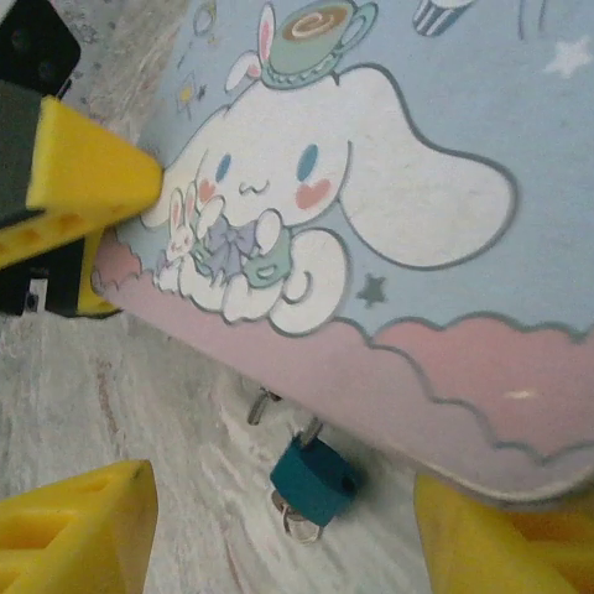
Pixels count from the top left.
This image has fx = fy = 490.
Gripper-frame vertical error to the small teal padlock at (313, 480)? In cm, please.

down by 3.7 centimetres

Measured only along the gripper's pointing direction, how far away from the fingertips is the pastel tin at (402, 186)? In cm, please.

approx. 0.8 centimetres

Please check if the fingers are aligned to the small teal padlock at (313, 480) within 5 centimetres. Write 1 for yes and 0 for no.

1

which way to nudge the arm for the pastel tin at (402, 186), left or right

right

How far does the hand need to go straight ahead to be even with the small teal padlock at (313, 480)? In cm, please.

approx. 3.5 centimetres

